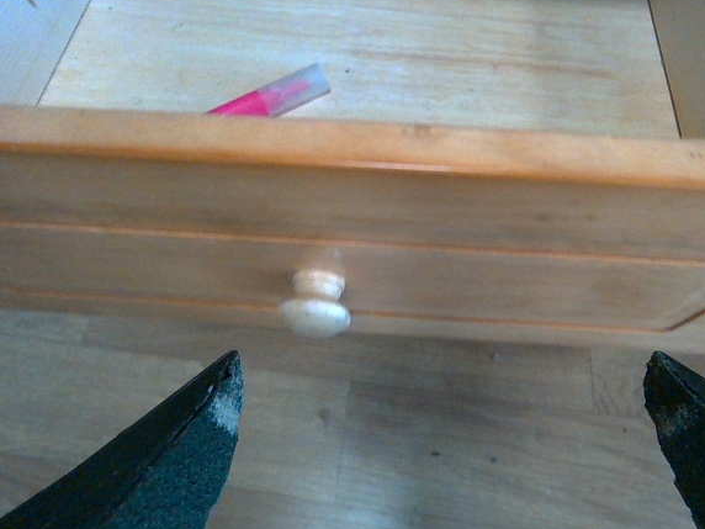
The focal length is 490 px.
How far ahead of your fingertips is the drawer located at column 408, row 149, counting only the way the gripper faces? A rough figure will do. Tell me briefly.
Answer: Still 3 centimeters.
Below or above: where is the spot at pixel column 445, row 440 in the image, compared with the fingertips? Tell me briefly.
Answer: In the image, the spot at pixel column 445, row 440 is below the fingertips.
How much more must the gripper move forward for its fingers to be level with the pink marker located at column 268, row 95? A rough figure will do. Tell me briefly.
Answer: I'd say 18 centimeters.
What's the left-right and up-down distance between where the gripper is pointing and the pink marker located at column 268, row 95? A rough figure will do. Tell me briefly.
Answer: 7 centimeters left and 2 centimeters up should do it.
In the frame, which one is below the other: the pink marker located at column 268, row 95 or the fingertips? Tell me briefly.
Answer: The fingertips appear below the pink marker located at column 268, row 95 in the frame.
